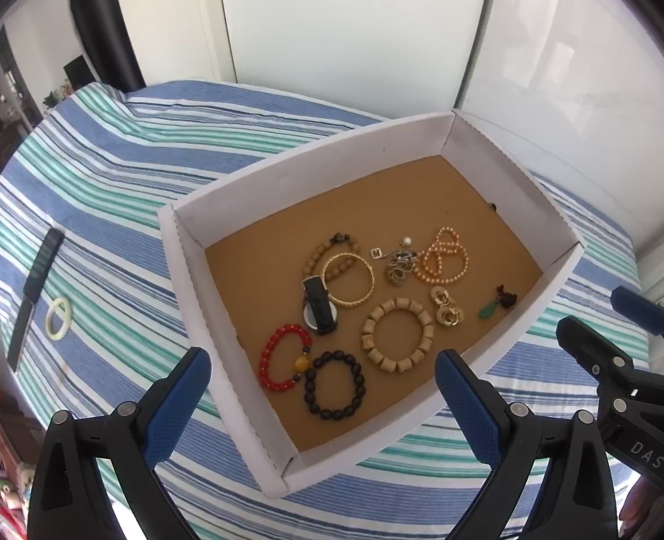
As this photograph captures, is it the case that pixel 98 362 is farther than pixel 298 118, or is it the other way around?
pixel 298 118

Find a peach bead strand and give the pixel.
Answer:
(443,257)

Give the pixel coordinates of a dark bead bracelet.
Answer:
(335, 386)

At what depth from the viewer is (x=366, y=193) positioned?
15.81 inches

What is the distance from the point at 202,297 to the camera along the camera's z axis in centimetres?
23.9

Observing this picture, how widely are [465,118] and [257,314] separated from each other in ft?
1.448

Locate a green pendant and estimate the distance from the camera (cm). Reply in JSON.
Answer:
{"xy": [488, 310], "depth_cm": 31.7}

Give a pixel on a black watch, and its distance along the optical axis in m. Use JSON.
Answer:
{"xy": [319, 313], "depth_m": 0.266}

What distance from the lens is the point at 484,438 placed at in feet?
0.212

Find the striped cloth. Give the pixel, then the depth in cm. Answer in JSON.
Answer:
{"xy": [115, 166], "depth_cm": 43.9}

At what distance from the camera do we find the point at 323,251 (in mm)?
349

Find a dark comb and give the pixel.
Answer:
[36,290]

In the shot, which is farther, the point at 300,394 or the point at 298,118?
the point at 298,118

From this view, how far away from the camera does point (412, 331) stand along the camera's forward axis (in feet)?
1.008

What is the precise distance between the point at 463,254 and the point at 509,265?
3.39 inches

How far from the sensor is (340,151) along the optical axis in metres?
0.341

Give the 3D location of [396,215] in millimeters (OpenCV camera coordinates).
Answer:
(93, -79, 385)

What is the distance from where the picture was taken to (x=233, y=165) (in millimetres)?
433

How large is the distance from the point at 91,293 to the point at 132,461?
42.8 centimetres

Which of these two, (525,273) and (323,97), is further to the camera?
(323,97)

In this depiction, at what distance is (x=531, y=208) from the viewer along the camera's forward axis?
1.082 feet

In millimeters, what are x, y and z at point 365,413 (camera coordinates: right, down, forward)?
(37, 154, 266)

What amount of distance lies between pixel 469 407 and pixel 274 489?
165mm
